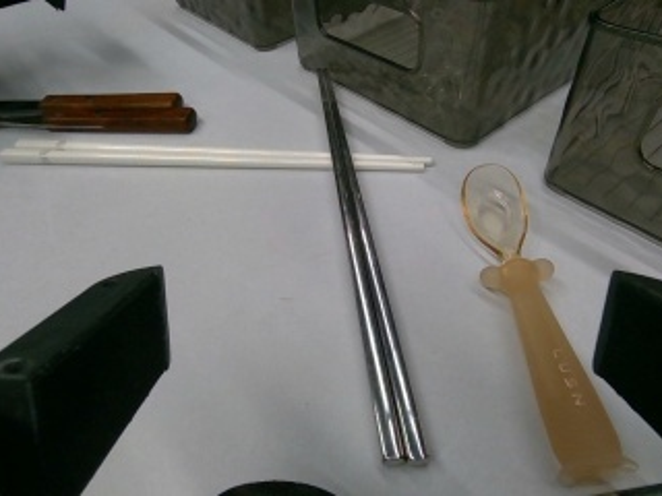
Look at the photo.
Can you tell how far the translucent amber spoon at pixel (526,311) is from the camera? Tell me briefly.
The translucent amber spoon at pixel (526,311) sits 6.3 inches from the camera.
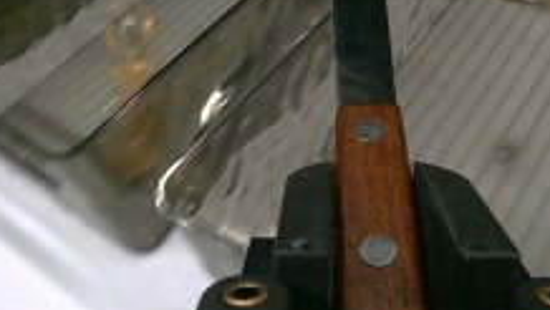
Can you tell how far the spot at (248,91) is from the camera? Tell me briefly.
The spot at (248,91) sits 8.0 inches from the camera.
